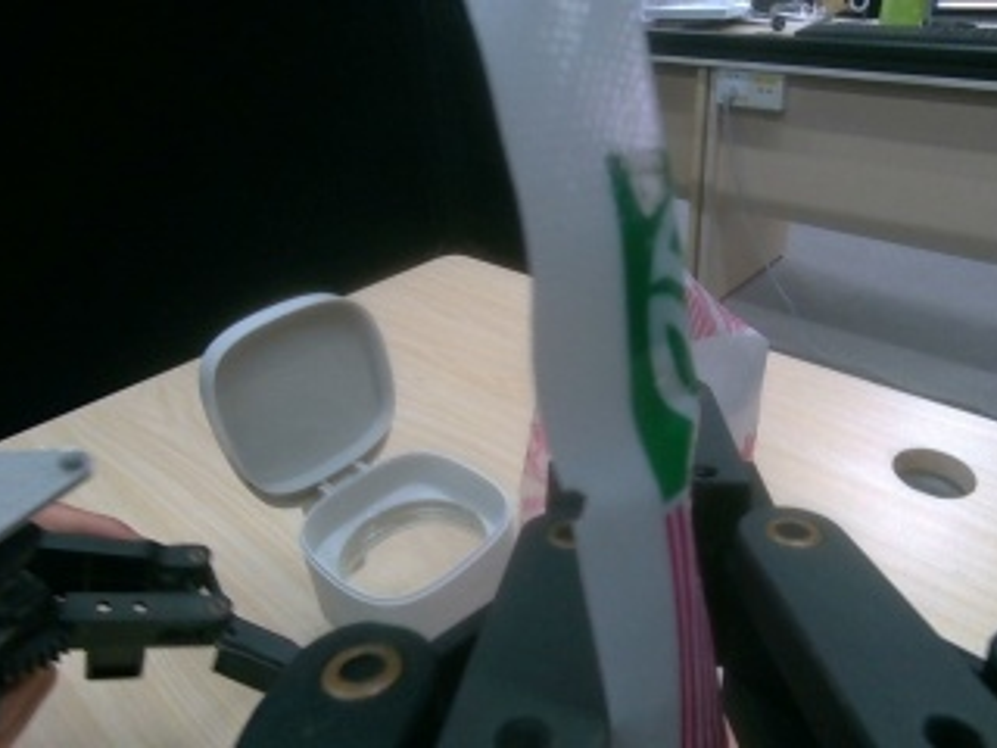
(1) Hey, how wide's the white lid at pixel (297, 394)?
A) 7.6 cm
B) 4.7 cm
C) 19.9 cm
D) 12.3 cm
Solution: A
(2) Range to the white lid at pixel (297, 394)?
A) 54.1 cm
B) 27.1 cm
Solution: B
